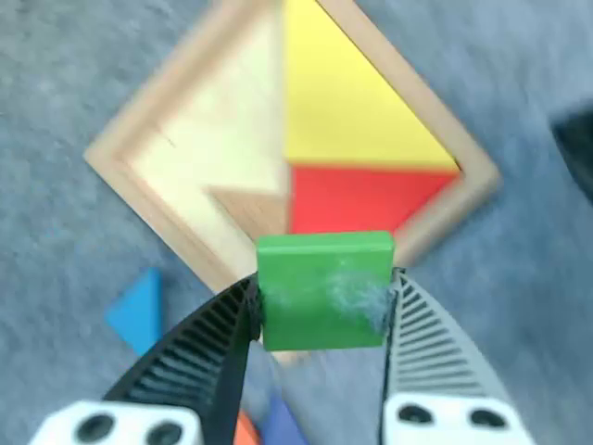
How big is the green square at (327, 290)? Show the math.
Real size ≈ 3.5 cm
Opposite edges: (262, 293), (387, 288)
Size in the image = √((387 - 262)² + (293 - 288)²) = 125 px
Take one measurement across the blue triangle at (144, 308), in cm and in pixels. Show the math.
Real size ≈ 2.2 cm
Opposite edges: (126, 290), (160, 324)
Size in the image = √((160 - 126)² + (324 - 290)²) = 48 px
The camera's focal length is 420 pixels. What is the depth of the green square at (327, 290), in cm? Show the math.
Distance from the camera = focal length × real size / size in the image = 420 × 3.5 / 125 = 11.8 cm
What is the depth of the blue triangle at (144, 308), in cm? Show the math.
Distance from the camera = focal length × real size / size in the image = 420 × 2.2 / 48 = 19.3 cm
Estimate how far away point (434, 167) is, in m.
0.164
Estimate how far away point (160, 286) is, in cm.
18.9
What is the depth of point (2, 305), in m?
0.202
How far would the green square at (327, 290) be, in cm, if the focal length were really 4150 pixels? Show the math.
Distance from the camera = focal length × real size / size in the image = 4150 × 3.5 / 125 = 116.2 cm
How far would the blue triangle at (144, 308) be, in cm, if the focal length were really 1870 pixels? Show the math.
Distance from the camera = focal length × real size / size in the image = 1870 × 2.2 / 48 = 85.7 cm
